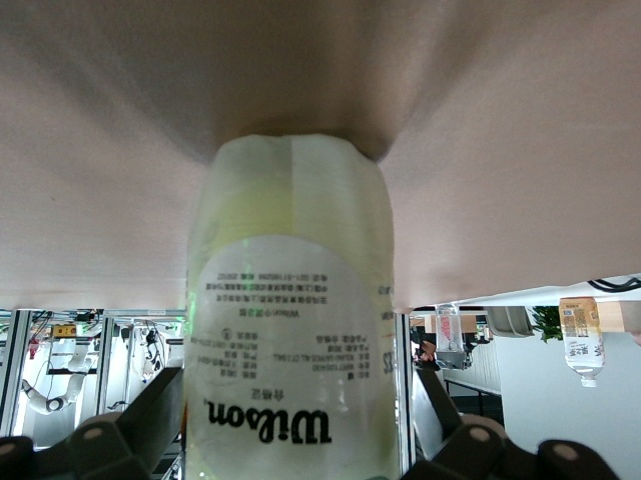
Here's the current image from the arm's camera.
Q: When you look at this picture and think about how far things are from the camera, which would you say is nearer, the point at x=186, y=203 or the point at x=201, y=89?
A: The point at x=201, y=89
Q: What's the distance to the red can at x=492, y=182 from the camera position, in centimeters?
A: Red can not visible
